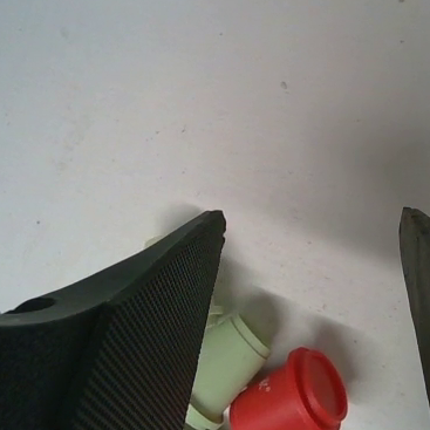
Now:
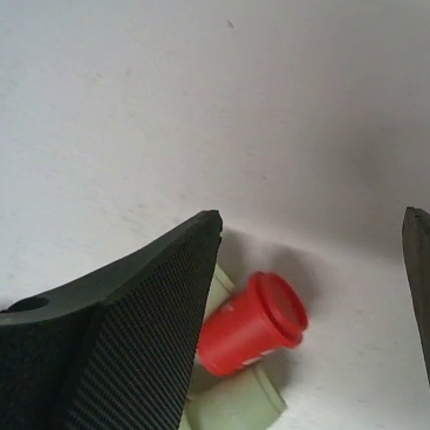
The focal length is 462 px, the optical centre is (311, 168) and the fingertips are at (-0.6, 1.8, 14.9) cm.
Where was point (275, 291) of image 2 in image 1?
[315, 371]
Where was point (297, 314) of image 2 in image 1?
[336, 399]
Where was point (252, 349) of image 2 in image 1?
out of view
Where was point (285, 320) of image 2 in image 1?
[322, 407]
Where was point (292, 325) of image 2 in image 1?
[329, 412]
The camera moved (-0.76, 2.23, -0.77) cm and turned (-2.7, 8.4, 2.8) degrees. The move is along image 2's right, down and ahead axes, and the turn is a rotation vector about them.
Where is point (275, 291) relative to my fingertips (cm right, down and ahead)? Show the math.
In image 1: (315, 371)
Lens distortion: small
Corrected for the turn = (315, 371) rotated by (2.7, -8.4, -2.8) degrees = (257, 348)
Parallax in y = 348 − 291 = 57 px
Pixels from centre = 348 − 168 = 180 px
Depth = (focal length × move down − pixels from centre × move ahead) / parallax = (462 × 2.23 − 180 × (-0.77)) / 57 = (1030.26 − (-138.6)) / 57 = 1168.86 / 57 = 20.5 cm
Right of the camera = (x − centre x) × depth / focal length = (275 − 311) × 20.5 / 462 = -1.6 cm
Down from the camera = (y − centre y) × depth / focal length = (291 − 168) × 20.5 / 462 = 5.5 cm
Offset = (right, down, depth) − fingertips = (-1.6, 5.5, 20.5) − (-0.6, 1.8, 14.9) = (-1.0, 3.7, 5.6) cm
Would the fingertips close on that exact spot? no
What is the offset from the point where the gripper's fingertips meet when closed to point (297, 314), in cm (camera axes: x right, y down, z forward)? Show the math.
In image 1: (336, 399)
Lens distortion: small
Corrected for the turn = (336, 399) rotated by (2.7, -8.4, -2.8) degrees = (279, 373)
Parallax in y = 373 − 314 = 59 px
Pixels from centre = 373 − 168 = 205 px
Depth = (focal length × move down − pixels from centre × move ahead) / parallax = (462 × 2.23 − 205 × (-0.77)) / 59 = (1030.26 − (-157.85)) / 59 = 1188.11 / 59 = 20.1 cm
Right of the camera = (x − centre x) × depth / focal length = (297 − 311) × 20.1 / 462 = -0.6 cm
Down from the camera = (y − centre y) × depth / focal length = (314 − 168) × 20.1 / 462 = 6.4 cm
Offset = (right, down, depth) − fingertips = (-0.6, 6.4, 20.1) − (-0.6, 1.8, 14.9) = (0.0, 4.6, 5.2) cm
Would the fingertips close on that exact spot? no
